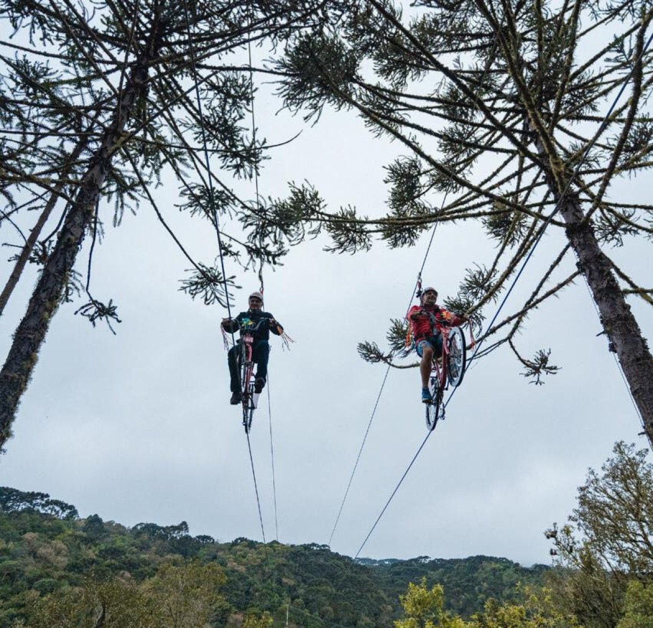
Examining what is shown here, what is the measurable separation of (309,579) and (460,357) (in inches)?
3087

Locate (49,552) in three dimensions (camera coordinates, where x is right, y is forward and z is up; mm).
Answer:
(-33318, 55031, -28811)

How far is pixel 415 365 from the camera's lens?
25.3 feet

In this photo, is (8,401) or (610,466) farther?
(610,466)

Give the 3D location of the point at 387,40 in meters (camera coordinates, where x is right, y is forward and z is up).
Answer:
(0.84, 6.27, 3.76)

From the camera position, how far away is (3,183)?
4.60 metres

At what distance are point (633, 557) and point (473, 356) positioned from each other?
42.7 feet

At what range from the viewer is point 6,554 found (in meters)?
52.1

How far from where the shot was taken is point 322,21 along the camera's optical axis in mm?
5012

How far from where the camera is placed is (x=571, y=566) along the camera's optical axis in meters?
15.8

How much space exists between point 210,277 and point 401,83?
5.36 metres

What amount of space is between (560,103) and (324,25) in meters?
2.72

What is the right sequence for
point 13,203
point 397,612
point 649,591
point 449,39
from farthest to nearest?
point 397,612 → point 649,591 → point 449,39 → point 13,203

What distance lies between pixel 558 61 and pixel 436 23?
4.29 meters

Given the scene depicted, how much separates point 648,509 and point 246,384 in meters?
13.6

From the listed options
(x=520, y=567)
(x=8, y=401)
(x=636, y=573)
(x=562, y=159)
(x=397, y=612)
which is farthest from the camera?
(x=520, y=567)

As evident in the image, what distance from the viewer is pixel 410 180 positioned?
8.28m

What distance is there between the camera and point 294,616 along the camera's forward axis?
2104 inches

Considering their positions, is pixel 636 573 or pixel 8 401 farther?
pixel 636 573

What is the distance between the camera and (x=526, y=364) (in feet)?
24.4

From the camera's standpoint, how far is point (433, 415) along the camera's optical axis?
6.01 metres

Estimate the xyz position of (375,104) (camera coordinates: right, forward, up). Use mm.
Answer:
(738, 6816, 3131)

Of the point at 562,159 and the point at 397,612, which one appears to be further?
the point at 397,612
